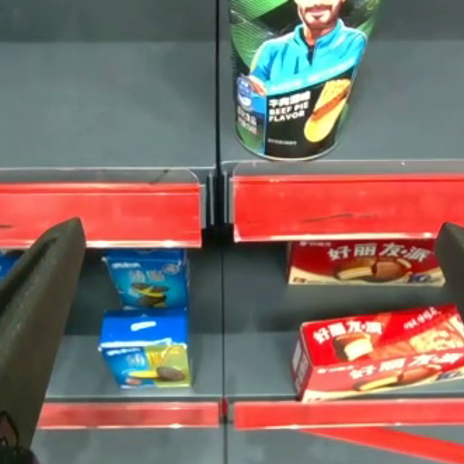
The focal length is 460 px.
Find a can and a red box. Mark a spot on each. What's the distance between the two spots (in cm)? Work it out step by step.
Can: at (299, 34), depth ≈ 22.7 cm
Red box: at (370, 353), depth ≈ 54.6 cm
Difference across the image ≈ 26.8 cm
Depth difference = 54.6 - 22.7 = 31.9 cm
Total distance = sqrt(difference across the image^2 + depth difference^2) = sqrt(26.8^2 + 31.9^2) = 41.7 cm
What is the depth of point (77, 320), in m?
0.670
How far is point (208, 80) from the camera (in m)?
0.306
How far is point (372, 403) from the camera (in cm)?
62.2
